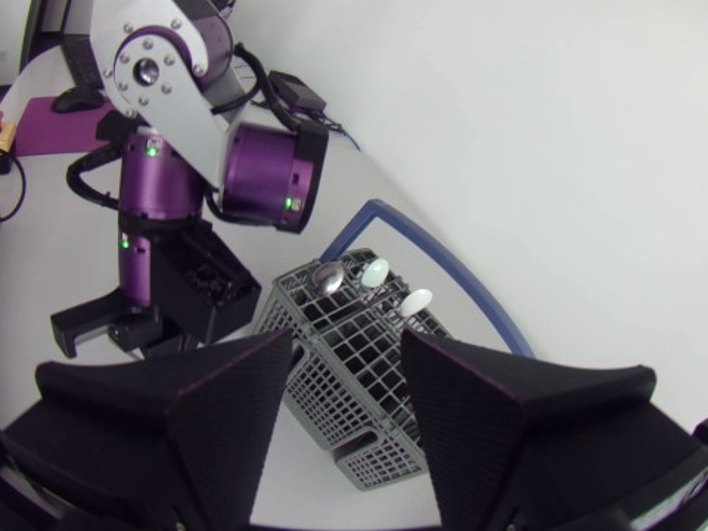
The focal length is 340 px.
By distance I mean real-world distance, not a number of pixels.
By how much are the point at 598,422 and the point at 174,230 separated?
0.197m

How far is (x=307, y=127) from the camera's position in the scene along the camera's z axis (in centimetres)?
18.5

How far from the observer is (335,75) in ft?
3.321

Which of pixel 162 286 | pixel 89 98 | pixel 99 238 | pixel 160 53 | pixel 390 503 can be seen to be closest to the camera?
pixel 160 53

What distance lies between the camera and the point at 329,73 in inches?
40.59

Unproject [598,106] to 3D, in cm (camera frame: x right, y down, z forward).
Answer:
(51.1, -32.1, 50.3)

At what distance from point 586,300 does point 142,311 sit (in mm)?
748

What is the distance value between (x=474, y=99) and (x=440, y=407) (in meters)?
0.803

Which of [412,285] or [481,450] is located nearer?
[481,450]

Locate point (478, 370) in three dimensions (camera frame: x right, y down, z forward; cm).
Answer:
(2.9, 2.5, 7.1)

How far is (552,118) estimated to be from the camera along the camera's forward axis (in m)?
0.584

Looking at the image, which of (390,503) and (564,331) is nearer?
(390,503)

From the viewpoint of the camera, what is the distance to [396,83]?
0.855 m

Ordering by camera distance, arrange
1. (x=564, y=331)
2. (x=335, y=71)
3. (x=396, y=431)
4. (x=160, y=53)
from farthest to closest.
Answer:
(x=335, y=71)
(x=564, y=331)
(x=396, y=431)
(x=160, y=53)

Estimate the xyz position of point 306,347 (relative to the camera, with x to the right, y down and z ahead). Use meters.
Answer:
(-0.041, 0.071, 0.282)

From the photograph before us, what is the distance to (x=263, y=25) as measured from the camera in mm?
1300

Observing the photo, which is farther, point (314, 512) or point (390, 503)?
point (390, 503)

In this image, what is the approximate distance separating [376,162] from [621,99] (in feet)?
2.257

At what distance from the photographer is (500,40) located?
0.618 meters

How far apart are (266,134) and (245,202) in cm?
4.1

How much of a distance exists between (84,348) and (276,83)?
100.5 cm

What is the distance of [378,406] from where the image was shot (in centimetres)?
24.8

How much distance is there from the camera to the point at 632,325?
1.685 ft
